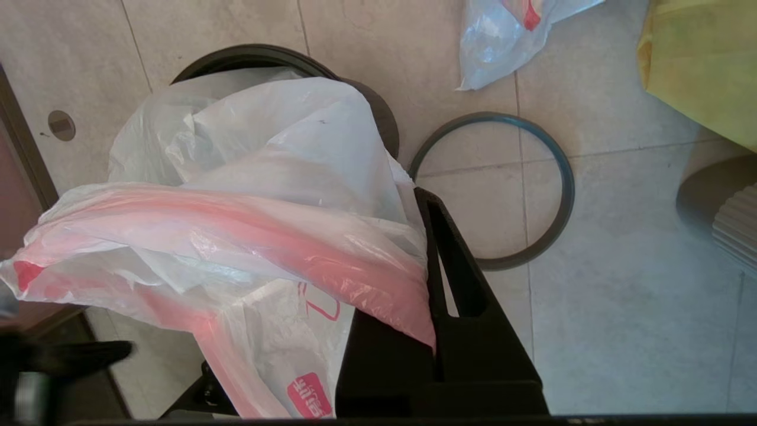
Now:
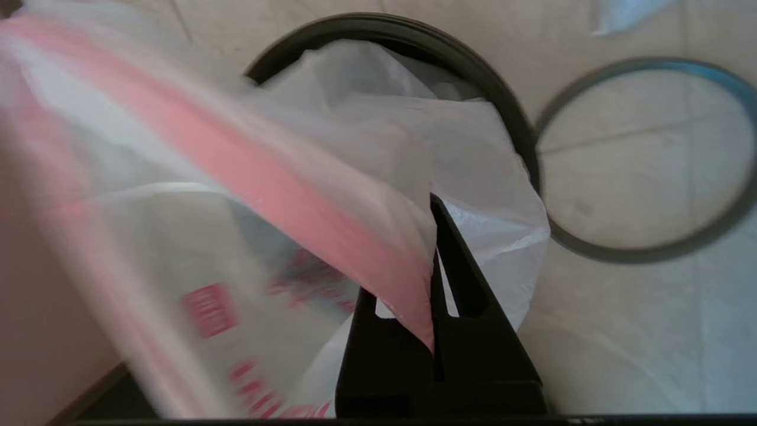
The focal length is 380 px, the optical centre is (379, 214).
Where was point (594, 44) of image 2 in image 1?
[459, 97]
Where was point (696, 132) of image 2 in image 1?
[526, 171]
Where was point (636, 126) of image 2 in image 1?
[488, 162]
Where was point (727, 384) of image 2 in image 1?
[550, 373]
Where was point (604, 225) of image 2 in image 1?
[465, 237]
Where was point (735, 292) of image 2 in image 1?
[554, 296]
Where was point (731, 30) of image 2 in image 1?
[544, 102]
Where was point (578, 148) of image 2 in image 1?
[448, 174]
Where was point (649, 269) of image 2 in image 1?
[497, 275]
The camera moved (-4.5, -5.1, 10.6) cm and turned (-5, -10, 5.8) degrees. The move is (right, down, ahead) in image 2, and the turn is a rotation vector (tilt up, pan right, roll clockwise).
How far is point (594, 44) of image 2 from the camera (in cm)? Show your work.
In image 1: (459, 97)
Lens distortion: small
Without the rotation = (459, 97) rotated by (5, 10, -5.8) degrees = (520, 40)
Disparity in x = 520 - 594 = -74 px
Pixels from centre = 520 - 379 = 141 px
Depth = (focal length * move right - pixels from centre * move ahead) / disparity = (380 * (-4.5) - 141 * 10.6) / (-74) = (-1710 - 1494.6) / (-74) = -3204.6 / (-74) = 43.3 cm
